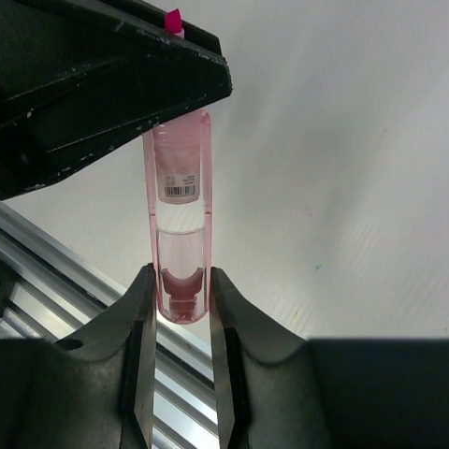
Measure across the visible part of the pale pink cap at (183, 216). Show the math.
Physical size ≈ 2.5 cm
Edge pixels: (148, 218), (211, 216)
Size in pixels = √((211 - 148)² + (218 - 216)²) = 63 px
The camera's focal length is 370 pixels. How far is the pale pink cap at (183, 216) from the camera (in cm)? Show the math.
Depth = focal length × physical size / size in pixels = 370 × 2.5 / 63 = 14.7 cm
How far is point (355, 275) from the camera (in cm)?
24.8
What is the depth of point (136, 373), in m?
0.080
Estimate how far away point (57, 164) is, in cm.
12.3
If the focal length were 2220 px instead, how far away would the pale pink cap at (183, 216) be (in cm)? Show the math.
Depth = focal length × physical size / size in pixels = 2220 × 2.5 / 63 = 88.1 cm
